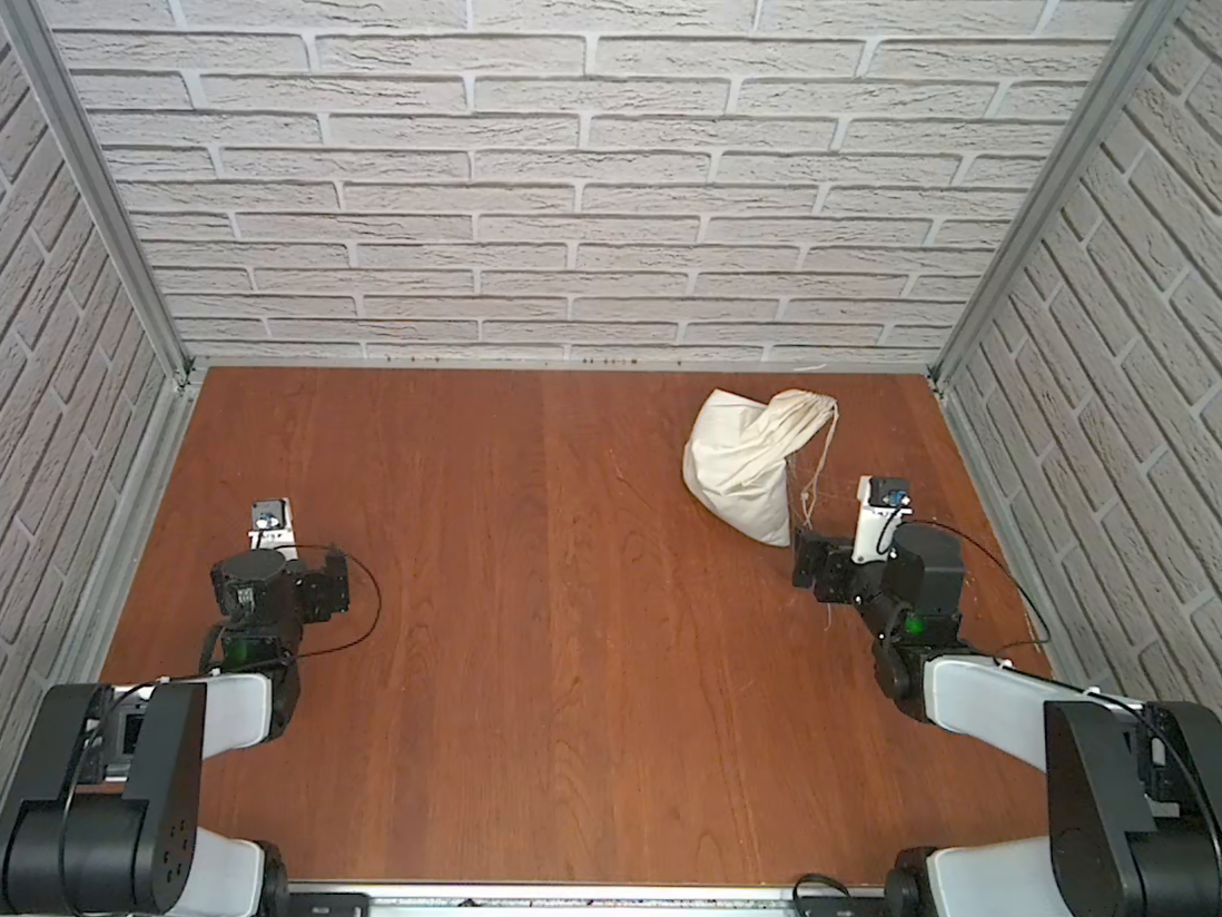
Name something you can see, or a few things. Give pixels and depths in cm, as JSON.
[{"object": "cream cloth soil bag", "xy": [736, 461], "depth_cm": 96.1}]
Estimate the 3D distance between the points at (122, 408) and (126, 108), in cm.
39.3
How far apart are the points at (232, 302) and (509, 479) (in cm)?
48.8
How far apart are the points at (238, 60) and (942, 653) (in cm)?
93.9
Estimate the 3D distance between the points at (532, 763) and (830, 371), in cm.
76.2
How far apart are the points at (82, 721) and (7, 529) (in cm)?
48.5
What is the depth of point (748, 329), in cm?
122.5
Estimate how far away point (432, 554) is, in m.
1.02
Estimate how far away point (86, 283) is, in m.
1.02
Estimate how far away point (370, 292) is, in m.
1.16
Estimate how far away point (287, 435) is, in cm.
114.1
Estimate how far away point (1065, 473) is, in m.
1.00
